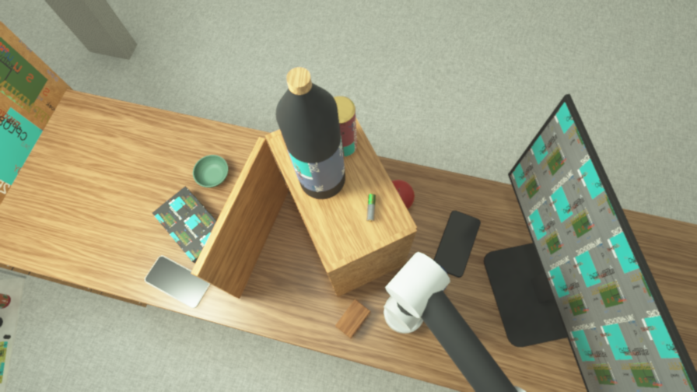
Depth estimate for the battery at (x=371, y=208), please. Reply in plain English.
Roughly 31.3 inches.

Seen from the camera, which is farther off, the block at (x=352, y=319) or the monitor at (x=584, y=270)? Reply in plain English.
The more distant is the block.

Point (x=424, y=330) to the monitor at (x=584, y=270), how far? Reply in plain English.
roughly 14.9 inches

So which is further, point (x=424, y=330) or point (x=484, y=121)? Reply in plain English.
Point (x=484, y=121) lies farther out.

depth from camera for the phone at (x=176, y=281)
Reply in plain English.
Estimated at 41.4 inches.

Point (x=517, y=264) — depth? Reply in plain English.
Around 40.6 inches.

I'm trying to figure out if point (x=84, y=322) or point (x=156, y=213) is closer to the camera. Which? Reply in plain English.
It's point (x=156, y=213).

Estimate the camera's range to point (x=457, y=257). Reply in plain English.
Its depth is about 41.1 inches.

